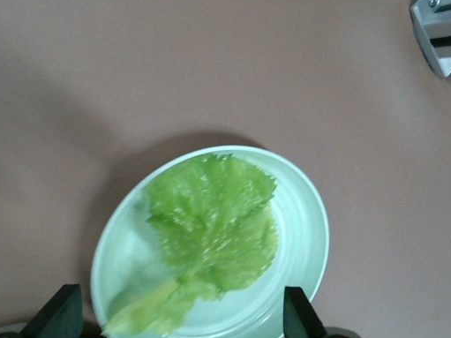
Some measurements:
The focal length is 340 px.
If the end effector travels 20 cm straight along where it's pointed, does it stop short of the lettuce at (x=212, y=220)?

No.

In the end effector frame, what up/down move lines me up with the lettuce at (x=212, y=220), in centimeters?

1.9 cm up.

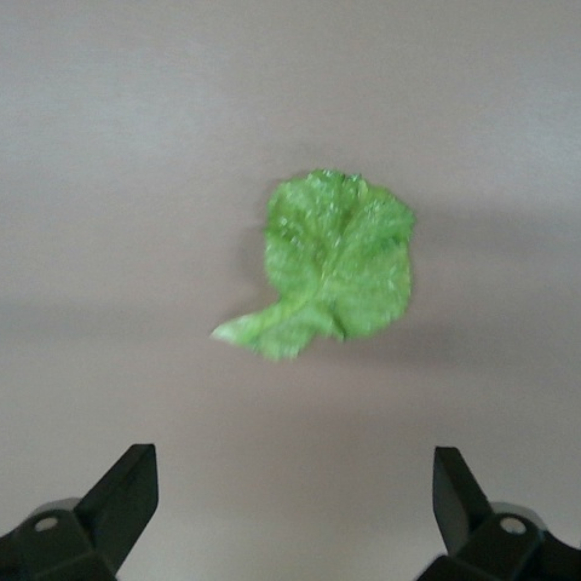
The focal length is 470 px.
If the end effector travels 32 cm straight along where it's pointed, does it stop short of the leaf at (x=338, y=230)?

No.

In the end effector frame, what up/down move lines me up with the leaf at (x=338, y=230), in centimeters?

9.3 cm up.

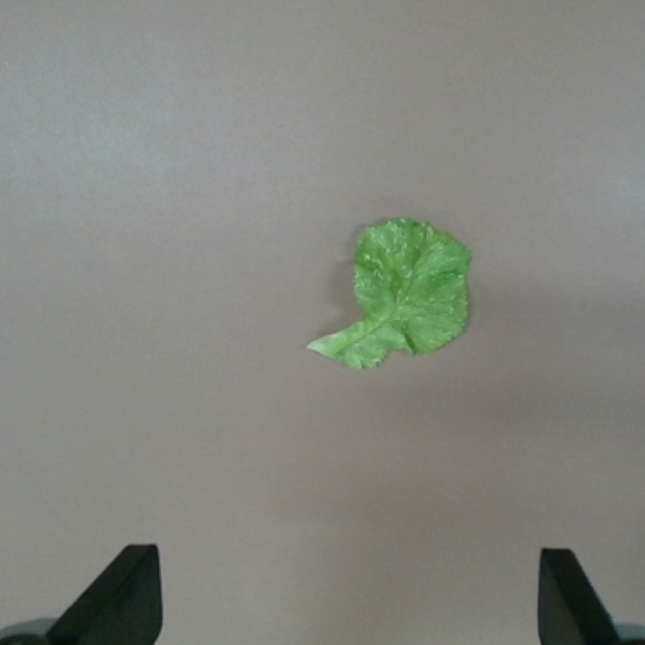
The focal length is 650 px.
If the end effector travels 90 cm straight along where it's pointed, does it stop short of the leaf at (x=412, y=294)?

No.

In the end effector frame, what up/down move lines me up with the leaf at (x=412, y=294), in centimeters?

6.8 cm up.

